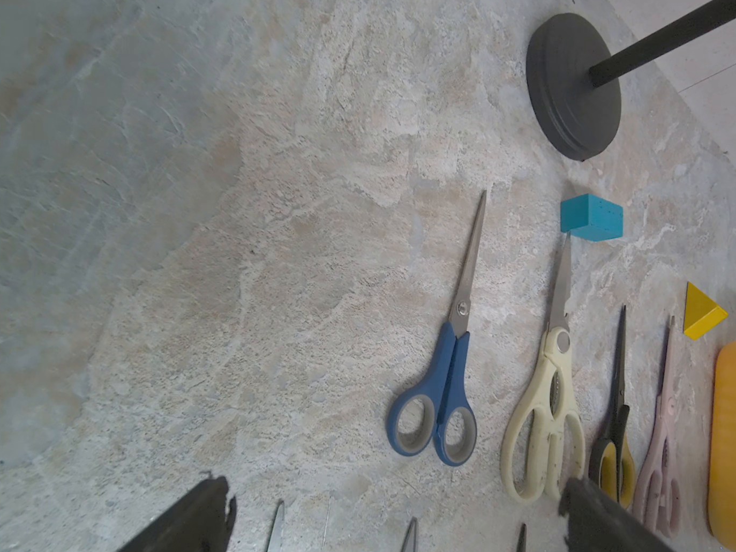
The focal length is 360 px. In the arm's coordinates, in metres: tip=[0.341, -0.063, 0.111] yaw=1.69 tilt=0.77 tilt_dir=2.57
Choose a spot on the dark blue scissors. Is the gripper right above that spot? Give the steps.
Dark blue scissors: at (438, 389)
Where the gripper would land: (293, 415)
Error right in the picture ≈ 0.083 m
Error up in the picture ≈ 0.005 m
Picture right, in the arm's axes = (cos(yaw), sin(yaw)) = (cos(1.69), sin(1.69)) = (-0.119, 0.993)
Picture up, in the arm's axes = (-sin(yaw), cos(yaw)) = (-0.993, -0.119)
Move = error right * picture right + error up * picture up = 0.083 * (-0.119, 0.993) + 0.005 * (-0.993, -0.119) = (-0.015, 0.082) m
New position = tip + move = (0.341, -0.063) + (-0.015, 0.082) = (0.326, 0.019) m
Length of the move = sqrt((-0.015)^2 + 0.082^2) = 0.083 m
Lined up (within 0.02 m)? 0.083 >= 0.02, so no
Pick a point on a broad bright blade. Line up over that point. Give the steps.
Broad bright blade: at (460, 305)
Where the gripper would land: (293, 415)
Error right in the picture ≈ 0.105 m
Error up in the picture ≈ 0.053 m
Picture right, in the arm's axes = (cos(yaw), sin(yaw)) = (cos(1.69), sin(1.69)) = (-0.119, 0.993)
Picture up, in the arm's axes = (-sin(yaw), cos(yaw)) = (-0.993, -0.119)
Move = error right * picture right + error up * picture up = 0.105 * (-0.119, 0.993) + 0.053 * (-0.993, -0.119) = (-0.065, 0.098) m
New position = tip + move = (0.341, -0.063) + (-0.065, 0.098) = (0.276, 0.035) m
Length of the move = sqrt((-0.065)^2 + 0.098^2) = 0.118 m
Already lined up (within 0.02 m)? 0.118 >= 0.02, so no
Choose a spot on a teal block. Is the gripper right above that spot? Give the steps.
Teal block: at (592, 217)
Where the gripper would land: (293, 415)
Error right in the picture ≈ 0.221 m
Error up in the picture ≈ 0.119 m
Picture right, in the arm's axes = (cos(yaw), sin(yaw)) = (cos(1.69), sin(1.69)) = (-0.119, 0.993)
Picture up, in the arm's axes = (-sin(yaw), cos(yaw)) = (-0.993, -0.119)
Move = error right * picture right + error up * picture up = 0.221 * (-0.119, 0.993) + 0.119 * (-0.993, -0.119) = (-0.144, 0.205) m
New position = tip + move = (0.341, -0.063) + (-0.144, 0.205) = (0.197, 0.142) m
Length of the move = sqrt((-0.144)^2 + 0.205^2) = 0.251 m
Lined up (within 0.02 m)? 0.251 >= 0.02, so no
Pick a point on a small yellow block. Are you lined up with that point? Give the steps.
Small yellow block: at (703, 314)
Where the gripper would land: (293, 415)
Error right in the picture ≈ 0.437 m
Error up in the picture ≈ 0.051 m
Picture right, in the arm's axes = (cos(yaw), sin(yaw)) = (cos(1.69), sin(1.69)) = (-0.119, 0.993)
Picture up, in the arm's axes = (-sin(yaw), cos(yaw)) = (-0.993, -0.119)
Move = error right * picture right + error up * picture up = 0.437 * (-0.119, 0.993) + 0.051 * (-0.993, -0.119) = (-0.103, 0.428) m
New position = tip + move = (0.341, -0.063) + (-0.103, 0.428) = (0.238, 0.365) m
Length of the move = sqrt((-0.103)^2 + 0.428^2) = 0.440 m
Lined up (within 0.02 m)? 0.440 >= 0.02, so no
